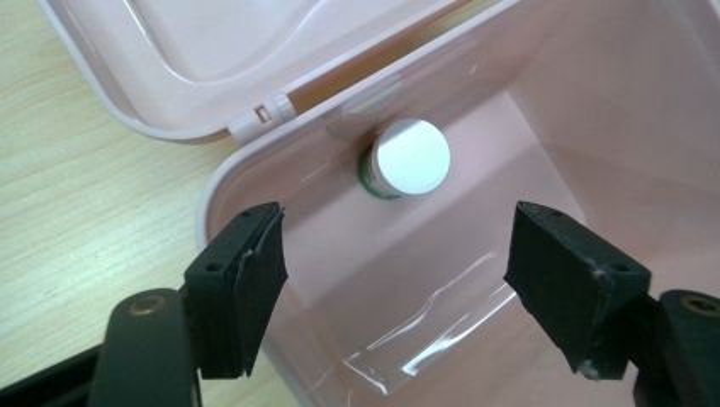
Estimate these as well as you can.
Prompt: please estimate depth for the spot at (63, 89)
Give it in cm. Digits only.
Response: 21.3

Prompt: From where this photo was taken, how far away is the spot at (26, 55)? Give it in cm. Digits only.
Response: 21.0

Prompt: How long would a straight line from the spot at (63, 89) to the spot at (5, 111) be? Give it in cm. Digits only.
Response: 3.1

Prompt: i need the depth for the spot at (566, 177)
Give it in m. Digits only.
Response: 0.266

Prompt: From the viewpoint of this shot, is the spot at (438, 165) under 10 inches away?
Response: yep

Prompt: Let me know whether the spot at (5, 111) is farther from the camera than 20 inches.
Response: nope

